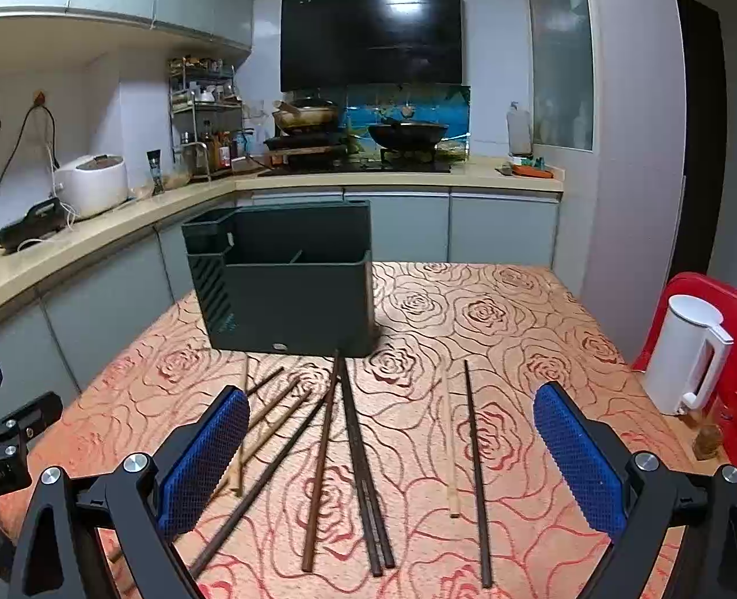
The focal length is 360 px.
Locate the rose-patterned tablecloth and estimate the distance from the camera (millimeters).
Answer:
(510, 315), 464 millimeters

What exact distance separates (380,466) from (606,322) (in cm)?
97.4

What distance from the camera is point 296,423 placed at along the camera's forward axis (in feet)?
1.019

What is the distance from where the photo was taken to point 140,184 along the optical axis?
1157 millimetres

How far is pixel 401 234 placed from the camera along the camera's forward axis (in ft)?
3.990

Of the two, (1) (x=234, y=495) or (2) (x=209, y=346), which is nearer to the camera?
(1) (x=234, y=495)

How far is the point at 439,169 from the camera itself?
123.8 cm

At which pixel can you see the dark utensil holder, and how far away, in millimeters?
(291,298), 374 millimeters

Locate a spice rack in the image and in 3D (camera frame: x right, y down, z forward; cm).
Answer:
(202, 111), at (-78.0, -85.3, 133.7)

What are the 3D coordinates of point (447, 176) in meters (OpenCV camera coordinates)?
(0.255, -0.404, 1.097)

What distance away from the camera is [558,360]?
1.200 feet

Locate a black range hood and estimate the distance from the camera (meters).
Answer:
[370,36], 1.269 meters

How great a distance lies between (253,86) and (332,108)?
640 millimetres

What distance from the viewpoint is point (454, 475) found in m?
0.246

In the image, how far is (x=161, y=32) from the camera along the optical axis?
0.883 m

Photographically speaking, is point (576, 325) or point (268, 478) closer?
point (268, 478)

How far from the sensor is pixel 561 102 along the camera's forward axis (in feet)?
3.208

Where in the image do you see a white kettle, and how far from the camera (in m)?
[686, 353], 0.462 m

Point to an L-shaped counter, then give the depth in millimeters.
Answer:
(107, 235), 686 millimeters

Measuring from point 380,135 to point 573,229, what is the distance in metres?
0.783

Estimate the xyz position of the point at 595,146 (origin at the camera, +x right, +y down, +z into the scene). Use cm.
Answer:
(59.9, -40.9, 73.9)

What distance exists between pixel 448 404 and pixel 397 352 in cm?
10.3

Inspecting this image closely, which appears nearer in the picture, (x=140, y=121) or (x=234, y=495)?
(x=234, y=495)
